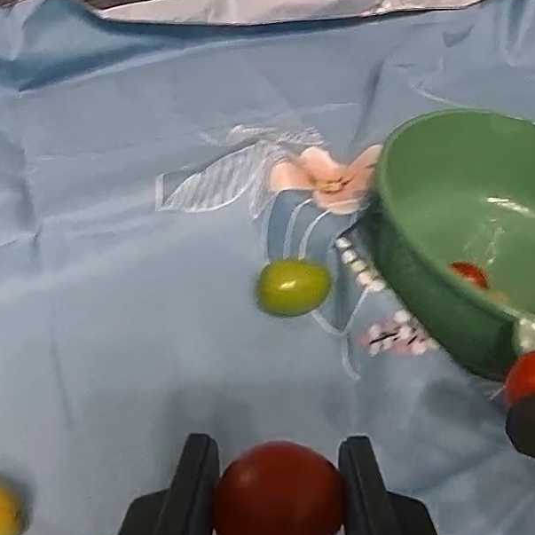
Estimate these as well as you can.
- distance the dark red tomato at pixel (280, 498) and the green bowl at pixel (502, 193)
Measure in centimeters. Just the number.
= 35.8
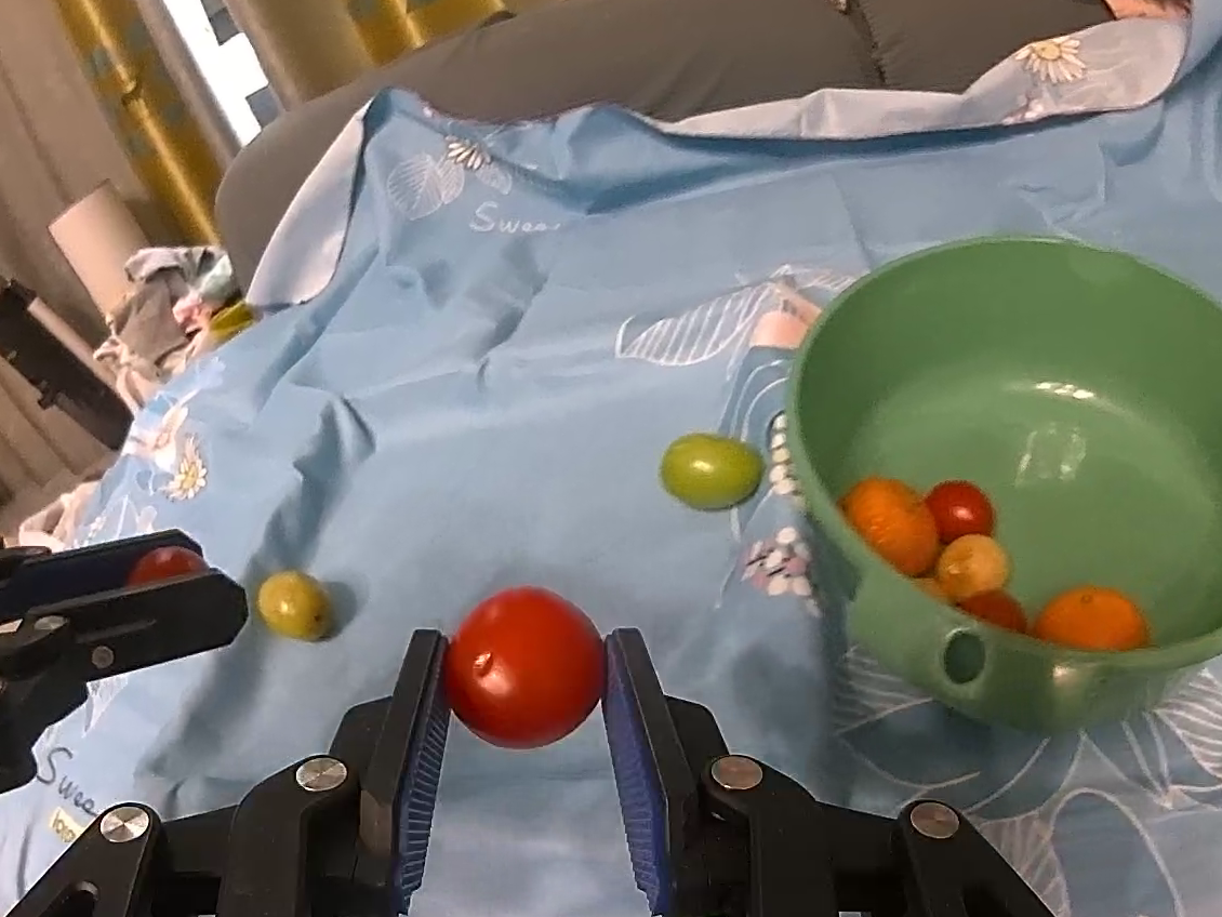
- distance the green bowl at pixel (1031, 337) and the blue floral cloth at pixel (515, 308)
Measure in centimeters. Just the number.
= 33.4
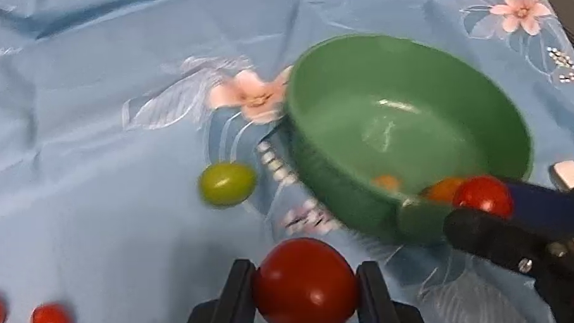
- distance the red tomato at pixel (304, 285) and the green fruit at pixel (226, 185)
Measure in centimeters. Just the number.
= 18.6
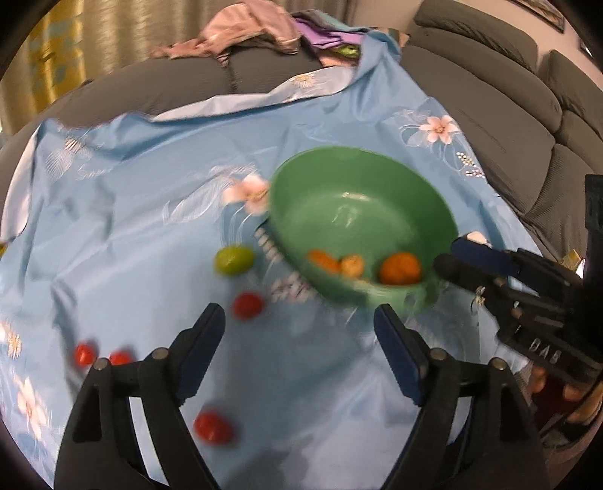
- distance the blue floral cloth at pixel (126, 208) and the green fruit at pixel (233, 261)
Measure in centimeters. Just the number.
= 20.9
